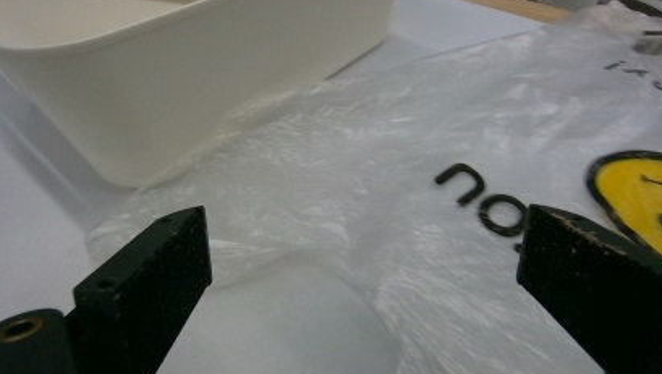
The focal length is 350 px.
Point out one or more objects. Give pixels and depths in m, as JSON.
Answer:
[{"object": "bag", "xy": [374, 195], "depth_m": 0.199}]

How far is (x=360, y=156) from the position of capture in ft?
0.717

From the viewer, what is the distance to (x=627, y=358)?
2.61 inches

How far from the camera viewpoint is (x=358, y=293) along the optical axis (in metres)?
0.163

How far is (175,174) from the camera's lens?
0.200 metres

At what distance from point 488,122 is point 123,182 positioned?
231 mm

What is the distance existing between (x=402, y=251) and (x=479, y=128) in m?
0.112

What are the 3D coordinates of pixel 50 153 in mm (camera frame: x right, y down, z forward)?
(-178, -22, 220)

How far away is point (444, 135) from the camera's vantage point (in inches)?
9.12

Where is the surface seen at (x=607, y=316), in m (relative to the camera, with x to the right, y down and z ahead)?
(0.055, 0.026, 0.069)

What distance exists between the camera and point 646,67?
27.7 centimetres

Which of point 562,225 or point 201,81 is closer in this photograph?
point 562,225

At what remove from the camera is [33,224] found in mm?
186

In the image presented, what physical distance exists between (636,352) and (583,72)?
11.06 inches

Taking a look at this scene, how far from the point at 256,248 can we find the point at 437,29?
0.266 meters

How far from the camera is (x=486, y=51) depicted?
0.298 metres

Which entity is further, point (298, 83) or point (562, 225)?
point (298, 83)

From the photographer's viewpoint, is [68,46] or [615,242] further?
[68,46]
